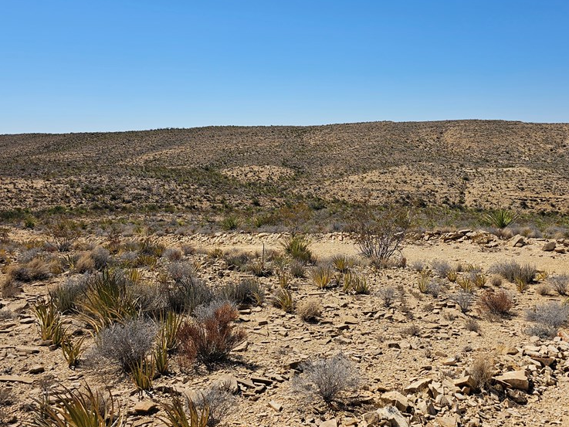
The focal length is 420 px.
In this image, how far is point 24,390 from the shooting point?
524cm

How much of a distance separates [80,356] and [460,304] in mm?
6501

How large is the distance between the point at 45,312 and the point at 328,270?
229 inches

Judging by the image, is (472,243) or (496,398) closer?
(496,398)

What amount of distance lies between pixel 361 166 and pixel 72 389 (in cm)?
4893

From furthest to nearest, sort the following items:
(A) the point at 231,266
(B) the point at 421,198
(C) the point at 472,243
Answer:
(B) the point at 421,198, (C) the point at 472,243, (A) the point at 231,266

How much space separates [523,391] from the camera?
4.98 meters

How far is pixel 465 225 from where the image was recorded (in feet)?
66.4

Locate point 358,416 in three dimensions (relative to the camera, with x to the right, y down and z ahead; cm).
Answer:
(80, 216, 462)

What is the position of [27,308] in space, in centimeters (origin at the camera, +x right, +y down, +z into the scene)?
(-467, 172, 832)

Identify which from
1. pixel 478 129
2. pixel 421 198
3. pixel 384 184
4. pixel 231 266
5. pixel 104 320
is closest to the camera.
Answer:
pixel 104 320

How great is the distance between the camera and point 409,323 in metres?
7.43

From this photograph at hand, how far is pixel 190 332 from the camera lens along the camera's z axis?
6.04 meters

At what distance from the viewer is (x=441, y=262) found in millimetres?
11797

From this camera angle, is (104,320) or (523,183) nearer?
(104,320)

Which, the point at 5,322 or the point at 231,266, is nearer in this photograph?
the point at 5,322

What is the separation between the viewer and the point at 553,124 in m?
66.9

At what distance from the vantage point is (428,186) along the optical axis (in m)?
40.8

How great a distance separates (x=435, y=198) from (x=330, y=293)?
97.6 feet

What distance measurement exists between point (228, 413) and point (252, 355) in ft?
5.35

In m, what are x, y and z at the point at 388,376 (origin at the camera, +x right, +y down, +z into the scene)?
(1.36, 2.09, 5.51)

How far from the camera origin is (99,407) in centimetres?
460

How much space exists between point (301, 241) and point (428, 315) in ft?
23.6
